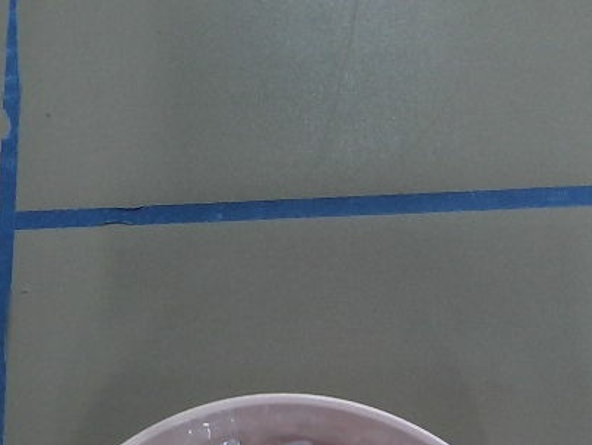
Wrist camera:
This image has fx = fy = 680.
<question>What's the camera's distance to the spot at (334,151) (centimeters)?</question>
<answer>Roughly 35.4 centimeters.</answer>
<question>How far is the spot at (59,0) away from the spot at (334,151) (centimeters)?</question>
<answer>I get 17.7 centimeters.</answer>
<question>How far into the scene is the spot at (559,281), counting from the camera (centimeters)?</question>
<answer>33.4 centimeters.</answer>
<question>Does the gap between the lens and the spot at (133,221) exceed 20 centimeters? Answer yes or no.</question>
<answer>Yes</answer>
